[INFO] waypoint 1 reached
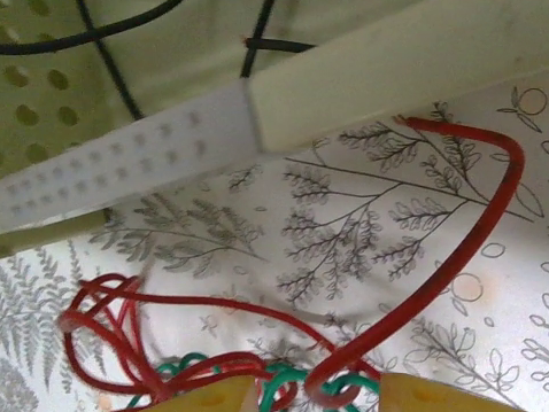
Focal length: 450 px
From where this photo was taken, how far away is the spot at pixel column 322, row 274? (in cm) 15.7 centimetres
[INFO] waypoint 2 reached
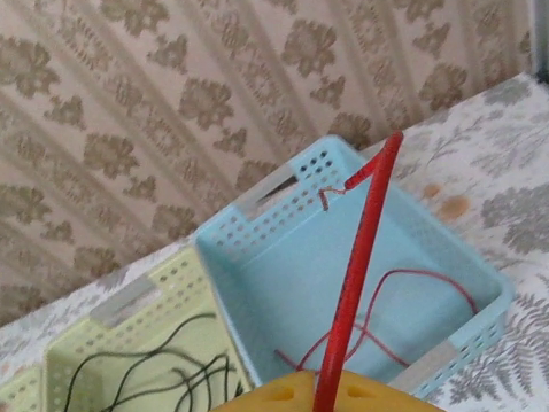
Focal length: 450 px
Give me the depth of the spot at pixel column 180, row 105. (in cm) 55.6 centimetres
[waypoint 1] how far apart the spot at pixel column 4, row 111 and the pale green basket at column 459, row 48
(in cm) 17.5 centimetres
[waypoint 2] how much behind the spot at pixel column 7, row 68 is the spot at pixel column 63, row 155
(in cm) 7.8 centimetres
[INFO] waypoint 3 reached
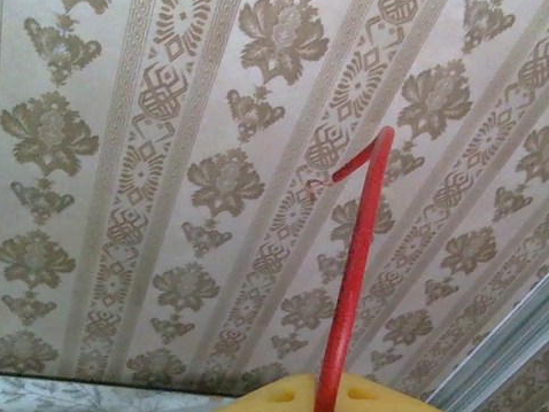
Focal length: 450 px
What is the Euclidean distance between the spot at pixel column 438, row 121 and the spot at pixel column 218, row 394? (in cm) 43.7 centimetres
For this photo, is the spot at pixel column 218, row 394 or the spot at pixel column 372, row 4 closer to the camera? The spot at pixel column 372, row 4
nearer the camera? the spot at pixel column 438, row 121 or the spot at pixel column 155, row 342 The spot at pixel column 438, row 121
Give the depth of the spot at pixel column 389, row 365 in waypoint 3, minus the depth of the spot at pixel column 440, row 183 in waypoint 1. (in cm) 46.6 centimetres
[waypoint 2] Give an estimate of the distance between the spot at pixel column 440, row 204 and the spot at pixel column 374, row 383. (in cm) 45.3 centimetres
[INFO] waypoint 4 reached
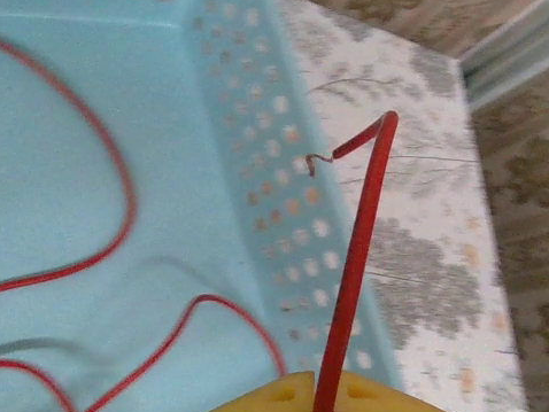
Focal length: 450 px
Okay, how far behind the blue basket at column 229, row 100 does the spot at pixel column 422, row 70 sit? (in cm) 14.3 centimetres
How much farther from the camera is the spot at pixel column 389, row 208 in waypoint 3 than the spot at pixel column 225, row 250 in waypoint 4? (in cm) 19.2 centimetres
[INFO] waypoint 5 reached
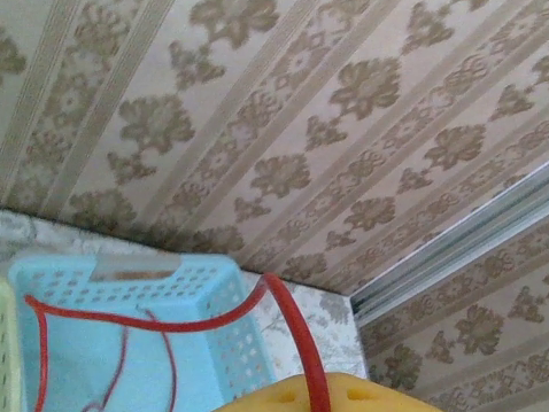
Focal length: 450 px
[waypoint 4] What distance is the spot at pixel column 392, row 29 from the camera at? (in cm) 40.3 centimetres
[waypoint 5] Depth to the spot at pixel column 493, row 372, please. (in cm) 52.6 centimetres
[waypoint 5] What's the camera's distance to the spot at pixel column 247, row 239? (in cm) 57.4 centimetres
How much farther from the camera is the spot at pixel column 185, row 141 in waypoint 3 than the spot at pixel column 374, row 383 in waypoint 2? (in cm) 29.8 centimetres
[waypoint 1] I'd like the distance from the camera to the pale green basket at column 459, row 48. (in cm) 4.5 centimetres
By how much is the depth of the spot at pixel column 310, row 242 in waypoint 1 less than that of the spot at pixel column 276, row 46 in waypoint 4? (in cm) 4.6 centimetres
